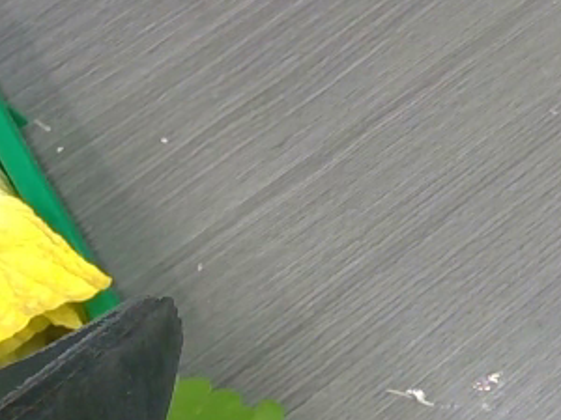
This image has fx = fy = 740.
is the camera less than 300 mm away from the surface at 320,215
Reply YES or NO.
NO
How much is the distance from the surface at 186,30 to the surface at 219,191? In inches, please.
Somewhere around 3.8 in.
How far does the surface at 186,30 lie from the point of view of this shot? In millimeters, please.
It's about 425 mm away.
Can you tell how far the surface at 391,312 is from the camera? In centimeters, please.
Roughly 36.6 cm.
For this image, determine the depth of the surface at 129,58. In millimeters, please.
I'd estimate 425 mm.
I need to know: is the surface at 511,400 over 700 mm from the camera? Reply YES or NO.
NO
